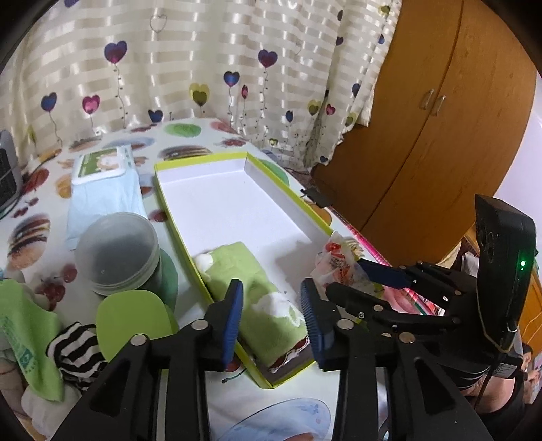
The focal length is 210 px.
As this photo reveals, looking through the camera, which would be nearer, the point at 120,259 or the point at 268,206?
the point at 120,259

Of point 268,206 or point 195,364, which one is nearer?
point 195,364

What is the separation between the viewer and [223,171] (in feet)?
1.034

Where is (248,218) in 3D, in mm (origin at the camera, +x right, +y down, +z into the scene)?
(-27, -14, 258)

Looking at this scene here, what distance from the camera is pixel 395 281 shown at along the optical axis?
16.2cm

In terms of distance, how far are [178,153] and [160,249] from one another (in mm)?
223

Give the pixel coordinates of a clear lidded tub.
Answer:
(119,250)

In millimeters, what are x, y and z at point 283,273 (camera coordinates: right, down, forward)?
(13, 45, 213)

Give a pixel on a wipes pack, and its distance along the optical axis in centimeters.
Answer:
(102, 180), 14.9 centimeters

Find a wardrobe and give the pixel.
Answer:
[440, 136]

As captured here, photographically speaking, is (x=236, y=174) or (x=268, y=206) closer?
(x=268, y=206)

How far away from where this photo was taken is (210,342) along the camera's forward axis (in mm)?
71

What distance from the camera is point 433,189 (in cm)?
64.5

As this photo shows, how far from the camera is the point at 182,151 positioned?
34.6 cm

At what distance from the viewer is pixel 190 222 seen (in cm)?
22.8

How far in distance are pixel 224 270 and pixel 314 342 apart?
0.096 meters

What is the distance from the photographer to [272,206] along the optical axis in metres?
0.290

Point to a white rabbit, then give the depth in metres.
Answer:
(275, 305), 0.148 metres

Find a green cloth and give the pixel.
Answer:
(23, 332)

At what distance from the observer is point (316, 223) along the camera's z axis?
24.7 cm

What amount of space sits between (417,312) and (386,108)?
2.730ft

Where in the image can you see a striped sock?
(75,342)

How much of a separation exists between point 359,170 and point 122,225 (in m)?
0.953
